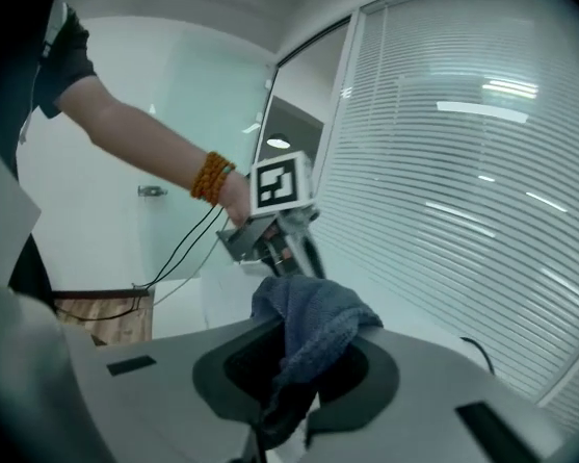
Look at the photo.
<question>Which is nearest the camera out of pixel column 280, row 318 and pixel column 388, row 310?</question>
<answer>Pretty sure it's pixel column 280, row 318.</answer>
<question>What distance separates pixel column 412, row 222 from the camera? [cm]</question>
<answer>38.5 centimetres or so.</answer>
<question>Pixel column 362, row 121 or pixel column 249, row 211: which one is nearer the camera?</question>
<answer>I'd say pixel column 249, row 211.</answer>
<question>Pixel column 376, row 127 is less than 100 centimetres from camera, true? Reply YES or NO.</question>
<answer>YES.</answer>
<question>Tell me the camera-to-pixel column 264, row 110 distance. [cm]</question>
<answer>Pixel column 264, row 110 sits about 118.4 centimetres away.</answer>
